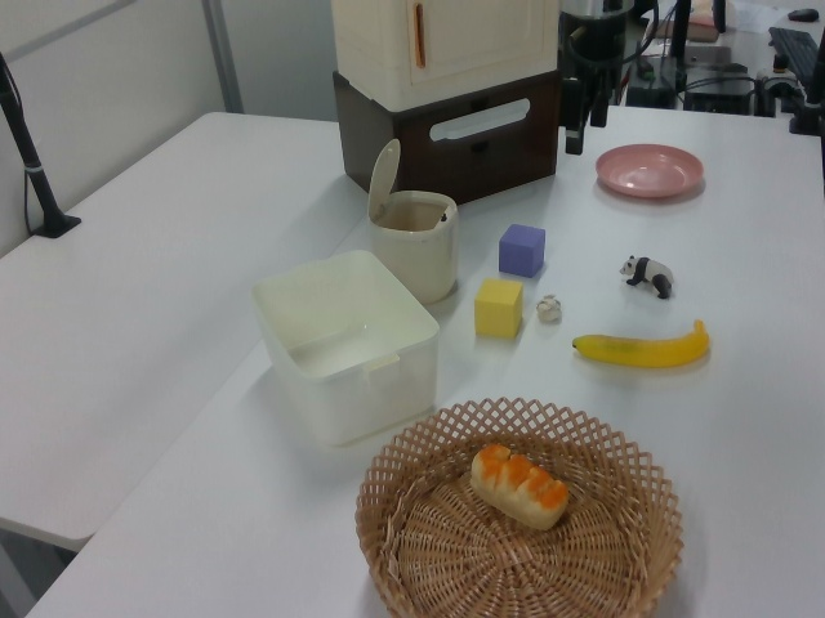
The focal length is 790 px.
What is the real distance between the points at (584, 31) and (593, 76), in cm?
5.7
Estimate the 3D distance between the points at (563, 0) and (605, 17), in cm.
5.2
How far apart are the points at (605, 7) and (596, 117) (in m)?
0.19
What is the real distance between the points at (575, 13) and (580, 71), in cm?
7.0
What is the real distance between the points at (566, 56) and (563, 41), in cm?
1.7
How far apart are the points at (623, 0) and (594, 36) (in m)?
0.05
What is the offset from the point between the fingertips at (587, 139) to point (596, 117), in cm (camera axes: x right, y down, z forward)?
1.8, -3.5, 2.4
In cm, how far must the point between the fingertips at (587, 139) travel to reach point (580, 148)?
5.1
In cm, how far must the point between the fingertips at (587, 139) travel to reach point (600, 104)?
5.4
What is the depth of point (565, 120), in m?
0.96
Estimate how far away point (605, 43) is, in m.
0.93
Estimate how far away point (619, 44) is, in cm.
94.2
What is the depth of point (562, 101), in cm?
95.1
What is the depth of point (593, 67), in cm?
95.9
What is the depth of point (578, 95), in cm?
93.9
